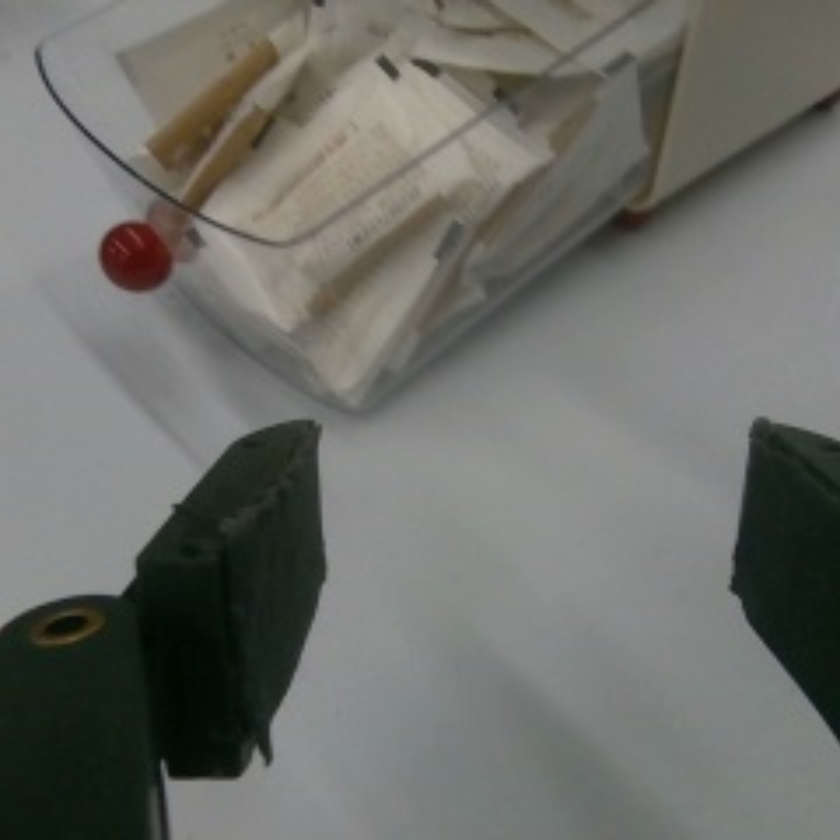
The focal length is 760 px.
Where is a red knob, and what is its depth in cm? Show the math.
Location: (134, 250)
Edges: (112, 280), (157, 236)
Size in the image = sqrt((157 - 112)^2 + (280 - 236)^2) = 63 px
True size ≈ 1.5 cm
Distance from the camera = focal length * true size / size in the image = 760 * 1.5 / 63 = 18.1 cm
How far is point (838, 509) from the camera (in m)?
0.078
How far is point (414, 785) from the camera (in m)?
0.138
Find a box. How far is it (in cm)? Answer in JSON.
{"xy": [372, 152], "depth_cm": 18.3}
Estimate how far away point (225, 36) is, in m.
0.221
